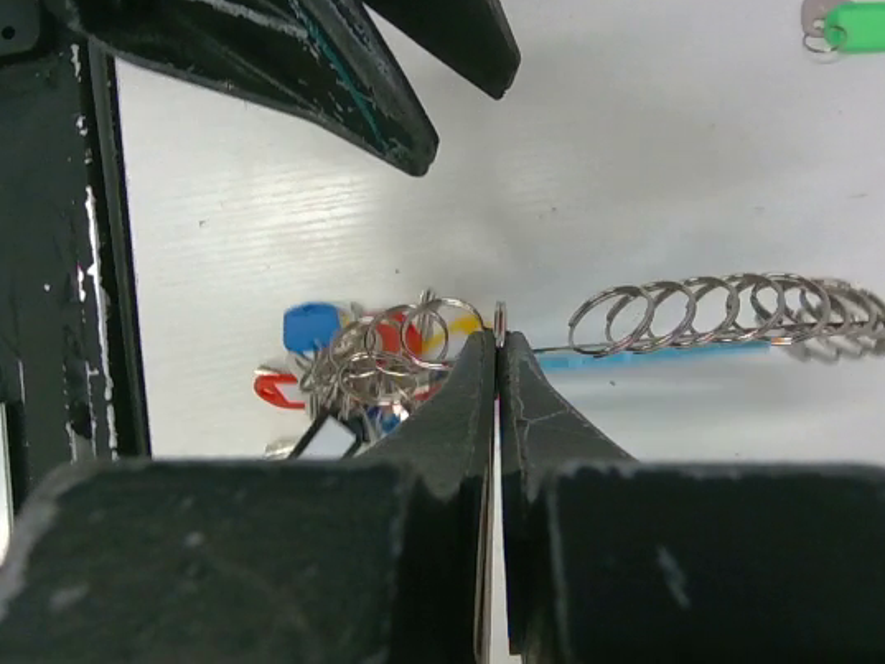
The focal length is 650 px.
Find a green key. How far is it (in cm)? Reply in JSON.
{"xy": [857, 28], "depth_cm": 28.5}
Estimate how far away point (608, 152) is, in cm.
28.6
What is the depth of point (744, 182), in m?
0.284
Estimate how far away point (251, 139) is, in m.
0.291
